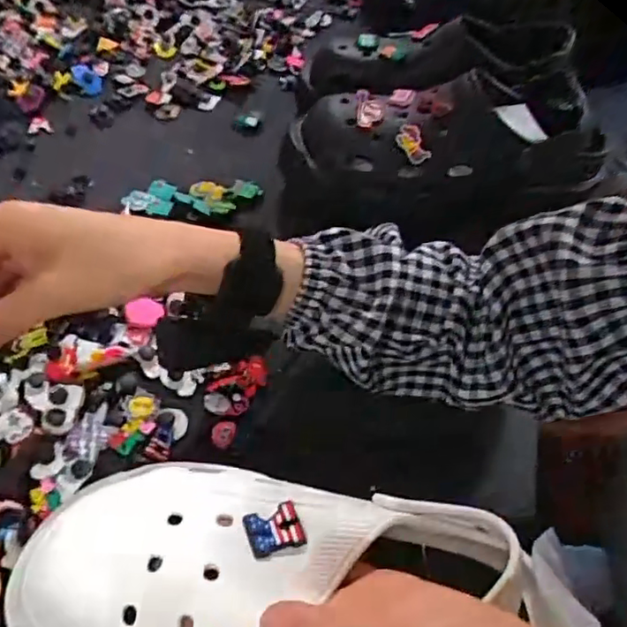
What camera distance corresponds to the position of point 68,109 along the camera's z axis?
1.953ft

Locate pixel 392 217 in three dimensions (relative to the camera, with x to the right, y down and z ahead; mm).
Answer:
(69, -83, 524)

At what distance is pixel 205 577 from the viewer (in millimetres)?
263

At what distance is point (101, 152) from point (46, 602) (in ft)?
1.400

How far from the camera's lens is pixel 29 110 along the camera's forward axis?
1.908ft

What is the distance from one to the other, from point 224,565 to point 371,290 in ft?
0.565

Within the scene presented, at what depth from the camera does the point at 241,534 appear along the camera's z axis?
0.283 m

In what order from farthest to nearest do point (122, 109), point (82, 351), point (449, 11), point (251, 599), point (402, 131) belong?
point (449, 11) → point (122, 109) → point (402, 131) → point (82, 351) → point (251, 599)

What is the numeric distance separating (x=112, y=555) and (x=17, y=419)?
141mm

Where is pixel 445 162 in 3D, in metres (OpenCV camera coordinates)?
(0.108, -0.123, 0.491)

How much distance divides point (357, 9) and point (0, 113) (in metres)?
0.458

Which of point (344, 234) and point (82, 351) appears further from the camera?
point (82, 351)

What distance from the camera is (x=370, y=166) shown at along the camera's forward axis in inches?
19.29

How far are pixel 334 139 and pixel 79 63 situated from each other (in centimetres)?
32.5

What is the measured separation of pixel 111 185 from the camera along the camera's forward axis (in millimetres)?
555

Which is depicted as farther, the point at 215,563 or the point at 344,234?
the point at 344,234

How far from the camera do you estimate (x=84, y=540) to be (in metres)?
0.278

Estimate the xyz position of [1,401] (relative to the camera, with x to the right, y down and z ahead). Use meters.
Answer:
(-0.204, 0.057, 0.393)

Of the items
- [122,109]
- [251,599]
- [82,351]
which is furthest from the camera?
[122,109]

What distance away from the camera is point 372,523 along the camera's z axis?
0.938ft

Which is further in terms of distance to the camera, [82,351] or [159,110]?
[159,110]

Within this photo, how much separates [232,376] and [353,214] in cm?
18.6

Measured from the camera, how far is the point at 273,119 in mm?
608
